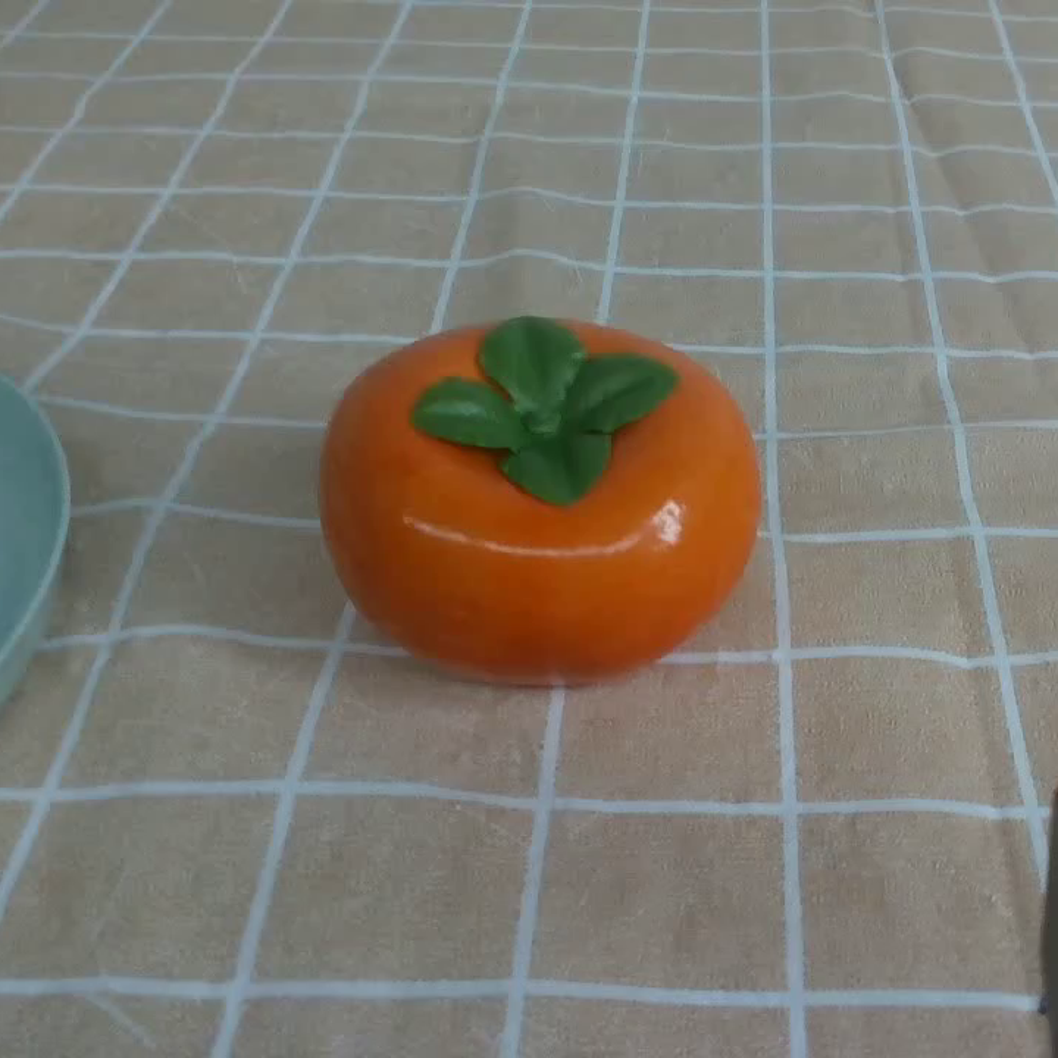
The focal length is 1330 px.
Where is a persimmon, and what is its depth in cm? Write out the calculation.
Pixel: (542, 516)
Edge pixels: (321, 499), (760, 499)
Span in the image = 760 - 321 = 439 px
Physical span: about 8.6 cm
Depth = focal length * physical span / span in the image = 1330 * 8.6 / 439 = 26.1 cm
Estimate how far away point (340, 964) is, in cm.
23.4
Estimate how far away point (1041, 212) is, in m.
0.432
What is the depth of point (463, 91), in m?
0.491
